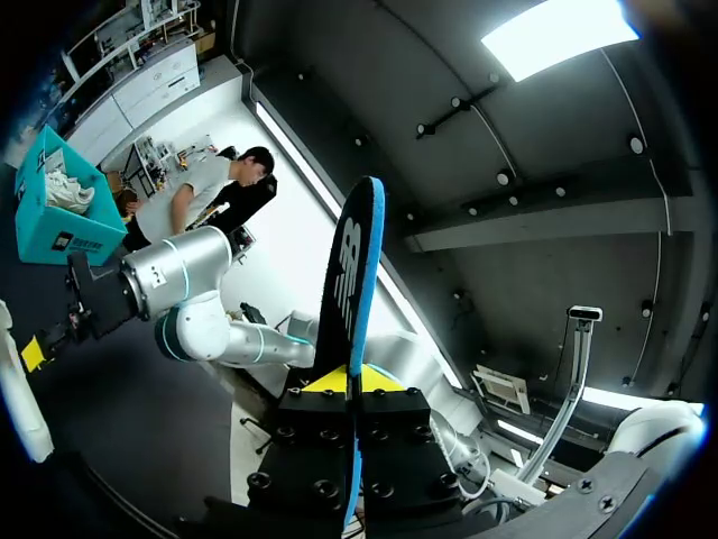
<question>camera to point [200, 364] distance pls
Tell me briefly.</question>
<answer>I'd say 0.7 m.</answer>
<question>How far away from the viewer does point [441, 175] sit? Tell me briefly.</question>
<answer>Looks like 2.4 m.</answer>
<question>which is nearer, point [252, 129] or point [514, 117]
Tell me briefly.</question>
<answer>It looks like point [514, 117] is nearer.</answer>
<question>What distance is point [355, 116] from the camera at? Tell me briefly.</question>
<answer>Around 2.8 m.</answer>
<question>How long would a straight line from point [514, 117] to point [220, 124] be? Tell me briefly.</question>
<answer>~3.8 m</answer>
